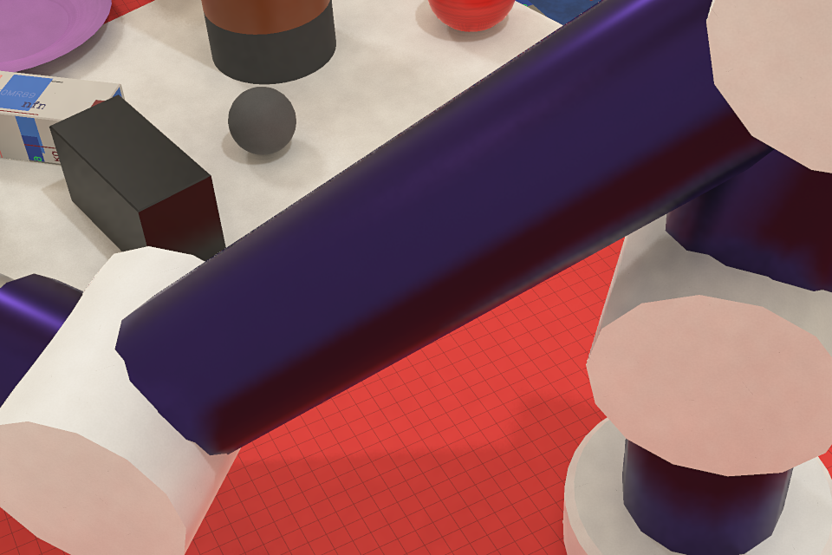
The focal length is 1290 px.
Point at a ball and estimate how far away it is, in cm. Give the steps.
Pixel: (262, 120)
Opposite edges: (228, 120), (295, 120)
Span in pixels = 295 - 228 = 67 px
Physical span: about 4.2 cm
Distance = focal length * physical span / span in pixels = 1290 * 4.2 / 67 = 80.9 cm
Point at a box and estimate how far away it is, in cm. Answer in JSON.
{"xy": [137, 181], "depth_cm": 71.5}
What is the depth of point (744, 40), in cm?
35.9
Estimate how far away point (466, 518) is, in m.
0.61
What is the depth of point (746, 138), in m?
0.39
